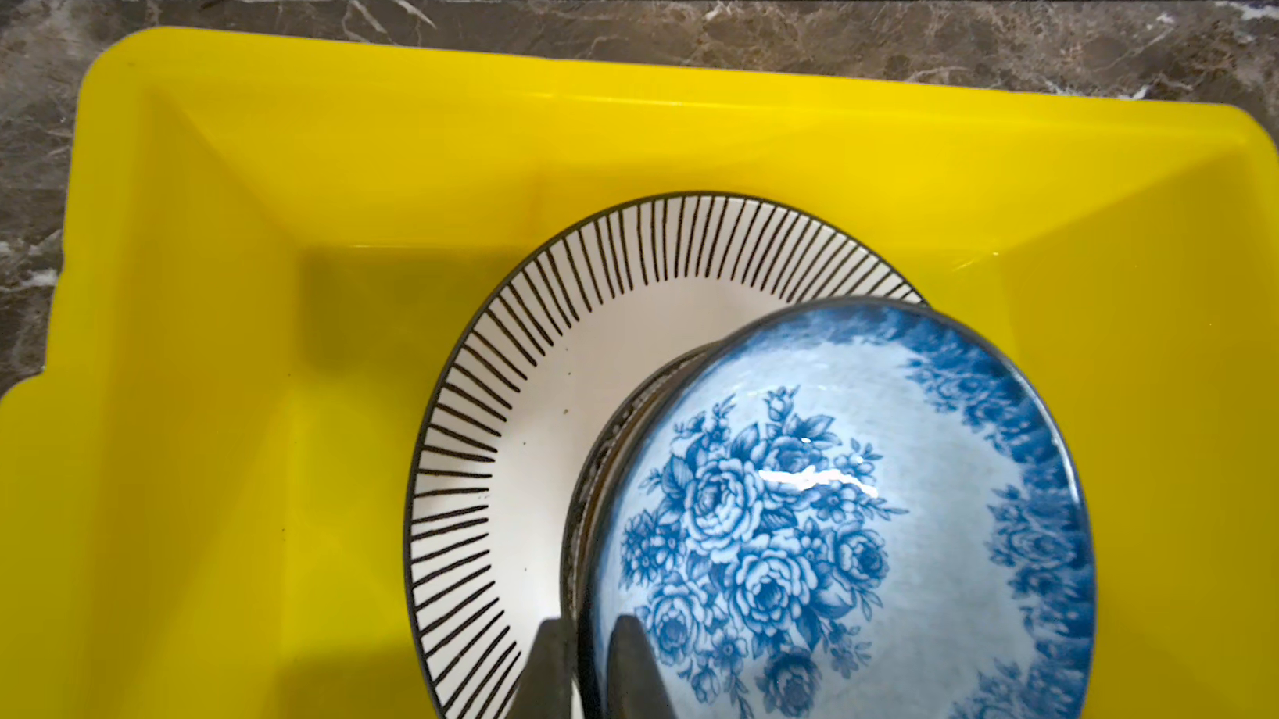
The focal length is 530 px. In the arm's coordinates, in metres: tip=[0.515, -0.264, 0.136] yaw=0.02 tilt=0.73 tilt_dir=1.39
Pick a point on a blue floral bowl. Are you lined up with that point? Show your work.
Blue floral bowl: pixel (858, 533)
Spot straight below the gripper: (538, 581)
Error right in the picture ≈ 0.080 m
Error up in the picture ≈ 0.016 m
Picture right, in the arm's axes = (cos(yaw), sin(yaw)) = (cos(0.02), sin(0.02)) = (1.000, 0.020)
Picture up, in the arm's axes = (-sin(yaw), cos(yaw)) = (-0.020, 1.000)
Move = error right × picture right + error up × picture up = 0.080 × (1.000, 0.020) + 0.016 × (-0.020, 1.000) = (0.080, 0.018) m
Target = tip + move = (0.515, -0.264) + (0.080, 0.018) = (0.595, -0.246) m
Length of the move = √(0.080² + 0.018²) = 0.082 m
Lined up (within 0.02 m)? 0.082 ≥ 0.02, so no
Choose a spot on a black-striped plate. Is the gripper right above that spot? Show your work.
Black-striped plate: pixel (493, 452)
Spot straight below the gripper: (538, 581)
Error right in the picture ≈ -0.016 m
Error up in the picture ≈ 0.038 m
Picture right, in the arm's axes = (cos(yaw), sin(yaw)) = (cos(0.02), sin(0.02)) = (1.000, 0.020)
Picture up, in the arm's axes = (-sin(yaw), cos(yaw)) = (-0.020, 1.000)
Move = error right × picture right + error up × picture up = -0.016 × (1.000, 0.020) + 0.038 × (-0.020, 1.000) = (-0.017, 0.038) m
Target = tip + move = (0.515, -0.264) + (-0.017, 0.038) = (0.498, -0.226) m
Length of the move = √((-0.017)² + 0.038²) = 0.042 m
Lined up (within 0.02 m)? 0.042 ≥ 0.02, so no
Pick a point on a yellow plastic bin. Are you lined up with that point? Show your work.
Yellow plastic bin: pixel (413, 69)
Spot straight below the gripper: (538, 581)
Error right in the picture ≈ -0.042 m
Error up in the picture ≈ 0.124 m
Picture right, in the arm's axes = (cos(yaw), sin(yaw)) = (cos(0.02), sin(0.02)) = (1.000, 0.020)
Picture up, in the arm's axes = (-sin(yaw), cos(yaw)) = (-0.020, 1.000)
Move = error right × picture right + error up × picture up = -0.042 × (1.000, 0.020) + 0.124 × (-0.020, 1.000) = (-0.044, 0.123) m
Target = tip + move = (0.515, -0.264) + (-0.044, 0.123) = (0.471, -0.141) m
Length of the move = √((-0.044)² + 0.123²) = 0.131 m
Lined up (within 0.02 m)? 0.131 ≥ 0.02, so no
